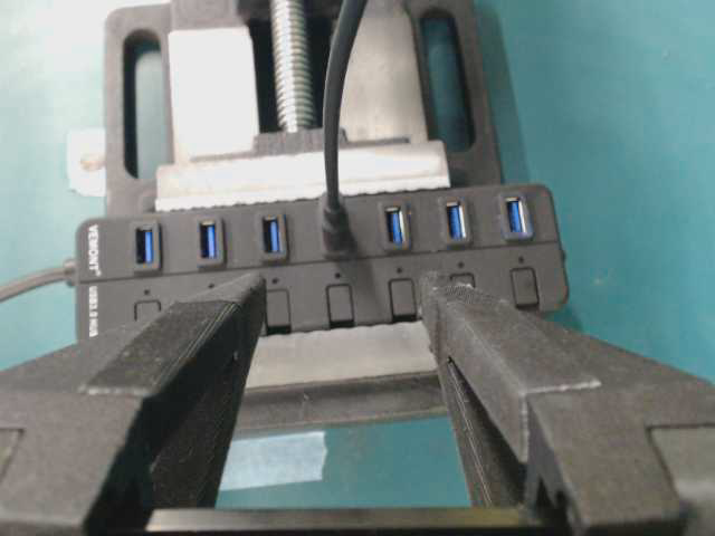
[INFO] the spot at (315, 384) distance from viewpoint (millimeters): 233
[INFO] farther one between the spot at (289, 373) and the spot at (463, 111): spot at (463, 111)
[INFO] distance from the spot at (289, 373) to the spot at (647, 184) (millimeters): 181
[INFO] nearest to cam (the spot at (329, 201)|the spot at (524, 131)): spot at (329, 201)
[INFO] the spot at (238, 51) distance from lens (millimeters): 291
